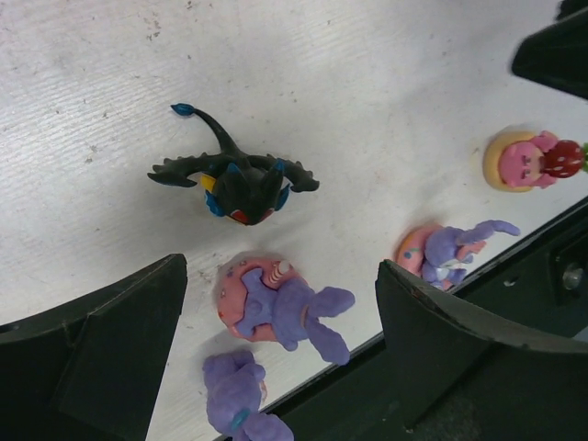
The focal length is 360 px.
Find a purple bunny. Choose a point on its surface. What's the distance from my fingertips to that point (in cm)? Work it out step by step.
Where the fingertips would meet: at (279, 266), depth ≈ 14.9 cm
Purple bunny: at (292, 308), depth ≈ 21.1 cm
Forward = object depth − fingertip depth = 21.1 − 14.9 = 6.2 cm
Right of the fingertips ≈ 0.5 cm
Down from the fingertips ≈ 3.2 cm
Distance = √(forward² + right² + down²) = √(6.2² + 0.5² + 3.2²) = 7.0 cm
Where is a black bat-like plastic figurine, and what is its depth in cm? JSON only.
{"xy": [242, 183], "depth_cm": 18.1}
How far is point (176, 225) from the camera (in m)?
0.228
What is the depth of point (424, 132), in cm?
28.6
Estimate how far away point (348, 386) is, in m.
0.303
